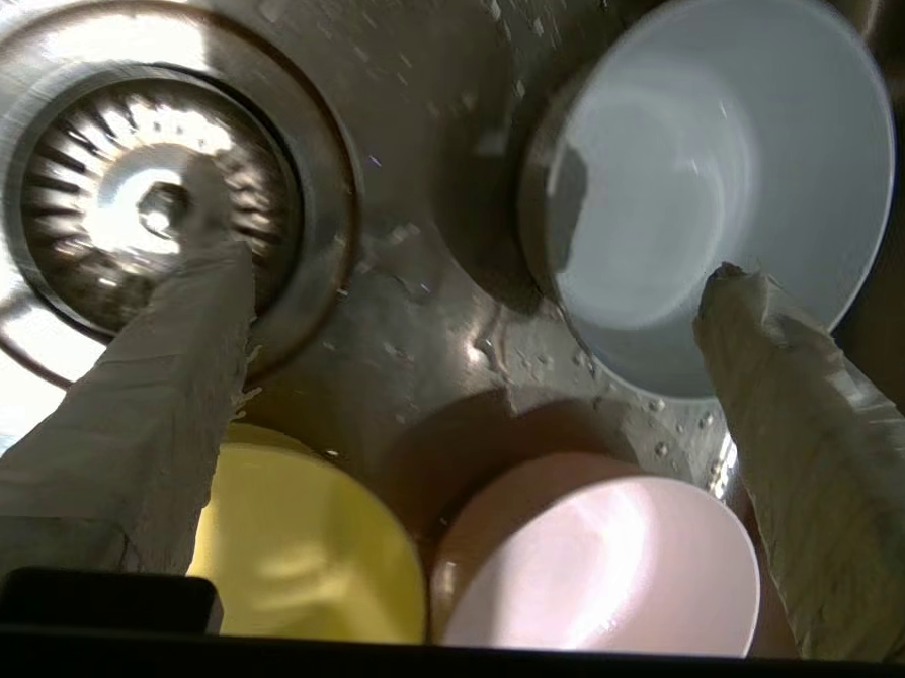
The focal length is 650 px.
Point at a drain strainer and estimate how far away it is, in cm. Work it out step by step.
Position in the image: (155, 155)
Edges: (21, 216), (294, 178)
Apparent span = √((294 - 21)² + (216 - 178)²) = 276 px
Physical span ≈ 7.8 cm
Distance from the camera = focal length · physical span / apparent span = 650 · 7.8 / 276 = 18.4 cm
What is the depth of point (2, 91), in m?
0.168
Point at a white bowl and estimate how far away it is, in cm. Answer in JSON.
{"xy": [722, 165], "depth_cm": 23.0}
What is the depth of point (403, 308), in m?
0.213
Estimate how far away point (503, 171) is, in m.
0.214
